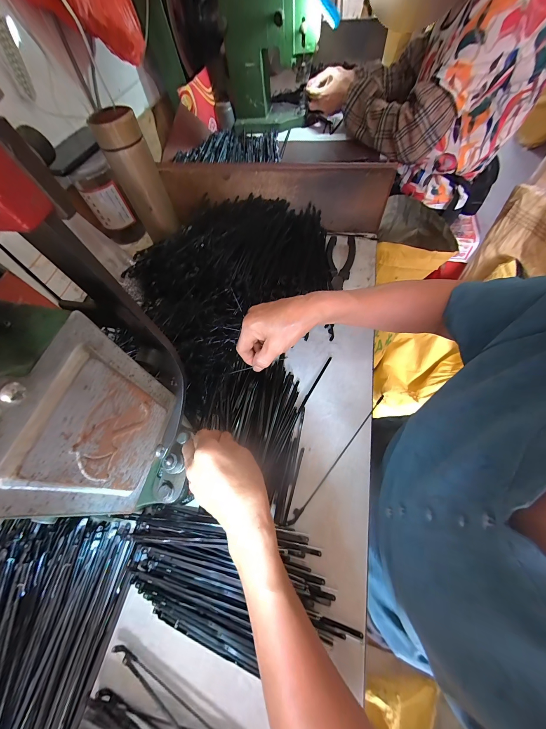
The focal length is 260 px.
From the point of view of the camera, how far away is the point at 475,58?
475mm

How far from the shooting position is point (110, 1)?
41.3 centimetres

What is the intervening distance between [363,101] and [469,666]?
35.33 inches

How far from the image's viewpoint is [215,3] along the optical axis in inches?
22.67

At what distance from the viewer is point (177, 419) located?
267 millimetres

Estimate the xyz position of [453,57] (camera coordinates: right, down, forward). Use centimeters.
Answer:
(34.2, -58.1, 48.7)

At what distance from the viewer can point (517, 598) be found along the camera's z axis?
15.4 cm

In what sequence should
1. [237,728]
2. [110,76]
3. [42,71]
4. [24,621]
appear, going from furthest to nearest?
[110,76]
[42,71]
[24,621]
[237,728]

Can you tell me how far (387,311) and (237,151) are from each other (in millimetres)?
602

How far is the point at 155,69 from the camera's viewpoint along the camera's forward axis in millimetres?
609

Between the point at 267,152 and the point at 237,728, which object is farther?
the point at 267,152

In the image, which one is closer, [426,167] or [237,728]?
[237,728]

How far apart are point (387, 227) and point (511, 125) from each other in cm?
29.6

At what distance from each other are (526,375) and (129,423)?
288mm

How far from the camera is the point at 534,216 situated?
0.683 m

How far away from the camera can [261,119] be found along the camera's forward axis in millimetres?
721

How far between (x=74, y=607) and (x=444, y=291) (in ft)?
1.765

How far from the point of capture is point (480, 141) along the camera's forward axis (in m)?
0.599

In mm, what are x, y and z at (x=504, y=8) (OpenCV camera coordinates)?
(379, -582, 422)

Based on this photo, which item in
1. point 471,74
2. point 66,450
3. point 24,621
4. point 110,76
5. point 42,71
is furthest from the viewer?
point 110,76

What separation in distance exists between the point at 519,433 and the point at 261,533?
7.95 inches

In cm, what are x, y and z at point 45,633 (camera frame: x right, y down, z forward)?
(-22.1, 26.1, 25.1)

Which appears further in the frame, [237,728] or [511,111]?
[511,111]
